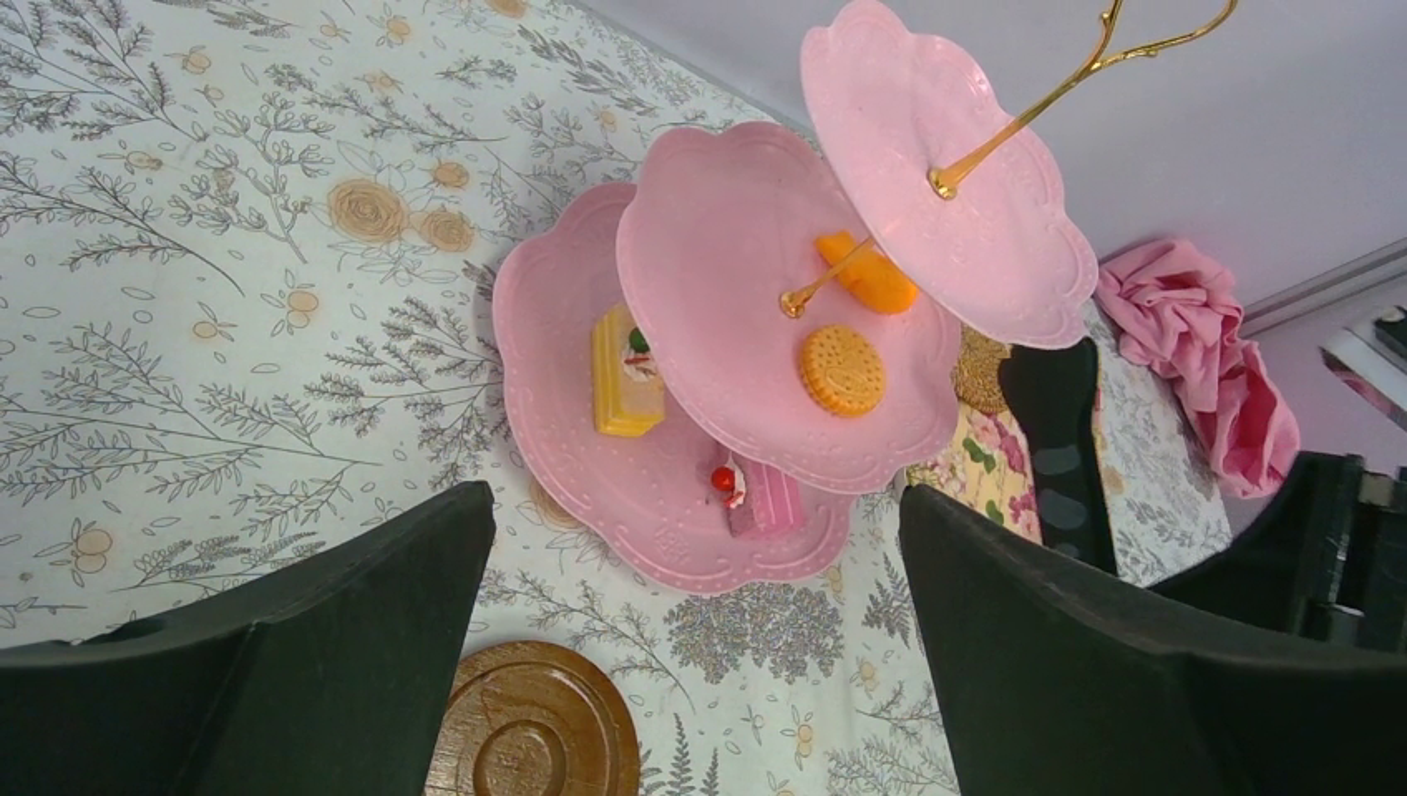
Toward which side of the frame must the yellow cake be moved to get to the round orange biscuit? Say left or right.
right
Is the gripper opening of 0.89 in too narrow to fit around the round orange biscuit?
yep
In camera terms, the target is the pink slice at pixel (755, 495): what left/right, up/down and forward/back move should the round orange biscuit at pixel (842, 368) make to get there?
left 1.5 in, down 2.6 in, forward 1.9 in
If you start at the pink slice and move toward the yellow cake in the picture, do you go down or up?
up
